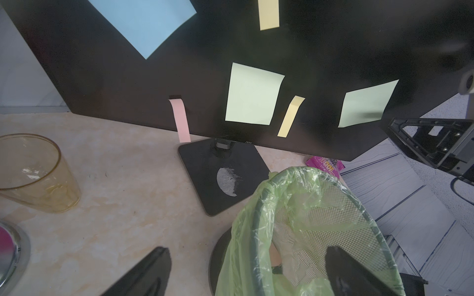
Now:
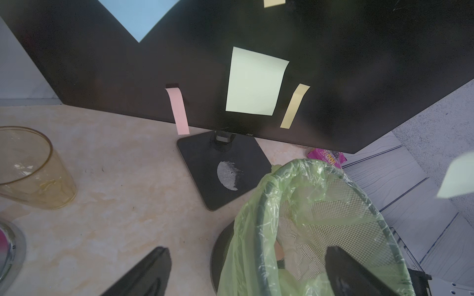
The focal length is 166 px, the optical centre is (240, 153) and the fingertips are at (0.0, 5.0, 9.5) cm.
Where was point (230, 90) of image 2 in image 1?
[229, 102]
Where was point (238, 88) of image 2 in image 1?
[237, 100]
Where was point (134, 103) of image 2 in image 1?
[138, 112]
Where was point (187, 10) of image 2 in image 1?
[191, 30]
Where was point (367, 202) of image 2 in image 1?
[360, 209]
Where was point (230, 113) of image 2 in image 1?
[229, 123]
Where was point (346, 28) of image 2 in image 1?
[337, 46]
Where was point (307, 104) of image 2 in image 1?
[303, 114]
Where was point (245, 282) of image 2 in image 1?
[241, 284]
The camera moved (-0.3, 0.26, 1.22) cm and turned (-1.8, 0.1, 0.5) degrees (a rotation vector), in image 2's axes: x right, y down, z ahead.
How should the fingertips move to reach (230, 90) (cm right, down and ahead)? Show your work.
Match in image 1: (229, 102)
Lens distortion: small
With the camera's turn undone = (229, 102) rotated by (1.8, -0.1, -0.5) degrees = (228, 96)
Shift in y = 96 - 90 = 6 px, too small to triangulate
Depth by eye ≈ 22.6 cm
Right of the camera ≈ -1.4 cm
Down from the camera ≈ -8.0 cm
From the fingertips = (right, down, depth) - fingertips = (-1.4, -8.0, 22.6) - (0.0, 5.0, 9.5) = (-1.4, -13.0, 13.1) cm
Would the fingertips close on that exact spot? no
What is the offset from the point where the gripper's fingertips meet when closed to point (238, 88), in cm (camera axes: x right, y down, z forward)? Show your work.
Match in image 1: (237, 100)
Lens distortion: small
With the camera's turn undone = (237, 100) rotated by (1.8, -0.1, -0.5) degrees = (236, 94)
Shift in y = 94 - 88 = 6 px, too small to triangulate
Depth by eye ≈ 22.6 cm
Right of the camera ≈ -0.3 cm
Down from the camera ≈ -8.3 cm
From the fingertips = (right, down, depth) - fingertips = (-0.3, -8.3, 22.6) - (0.0, 5.0, 9.5) = (-0.3, -13.3, 13.1) cm
Would the fingertips close on that exact spot? no
